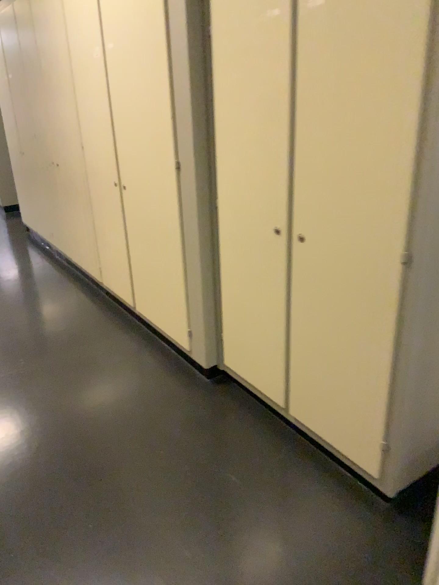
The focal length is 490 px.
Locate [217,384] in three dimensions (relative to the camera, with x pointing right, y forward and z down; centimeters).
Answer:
(-1, 258, 52)

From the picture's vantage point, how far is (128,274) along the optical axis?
10.4 feet

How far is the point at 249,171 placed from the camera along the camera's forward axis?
1956 millimetres

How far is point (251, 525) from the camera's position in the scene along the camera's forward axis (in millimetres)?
1729

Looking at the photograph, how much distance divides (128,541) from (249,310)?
104cm

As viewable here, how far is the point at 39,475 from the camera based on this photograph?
2.01m

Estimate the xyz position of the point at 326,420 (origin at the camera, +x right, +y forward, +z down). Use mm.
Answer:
(427, 1913, 530)

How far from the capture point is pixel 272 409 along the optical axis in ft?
7.56

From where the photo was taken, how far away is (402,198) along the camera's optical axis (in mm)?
1393

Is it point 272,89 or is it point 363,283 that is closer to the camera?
point 363,283

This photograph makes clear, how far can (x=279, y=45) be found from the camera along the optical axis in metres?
1.65

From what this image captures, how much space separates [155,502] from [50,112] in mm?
3103

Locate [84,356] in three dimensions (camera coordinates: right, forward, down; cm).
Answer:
(-80, 290, 42)

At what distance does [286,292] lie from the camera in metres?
1.94

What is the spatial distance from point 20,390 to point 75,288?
1499 mm

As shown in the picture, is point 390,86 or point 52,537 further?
point 52,537

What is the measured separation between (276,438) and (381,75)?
1508 millimetres

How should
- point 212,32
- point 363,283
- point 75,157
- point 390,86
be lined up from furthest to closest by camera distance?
point 75,157, point 212,32, point 363,283, point 390,86

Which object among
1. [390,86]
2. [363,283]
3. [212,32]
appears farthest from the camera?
[212,32]

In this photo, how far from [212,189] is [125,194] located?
2.95ft

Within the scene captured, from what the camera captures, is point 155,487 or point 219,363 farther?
point 219,363

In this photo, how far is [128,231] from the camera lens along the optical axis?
300cm

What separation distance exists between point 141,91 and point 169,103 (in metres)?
0.30
